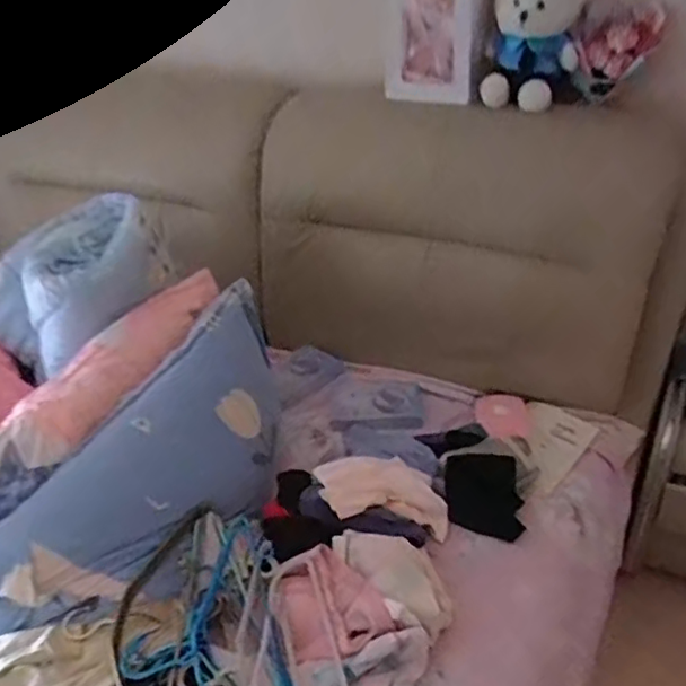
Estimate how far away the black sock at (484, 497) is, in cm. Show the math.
Edges: (489, 452), (489, 538)
True size ~ 16.5 cm
Apparent size = 538 - 452 = 86 px
Focal length ~ 680 px
Depth = focal length * true size / apparent size = 680 * 16.5 / 86 = 130.5 cm
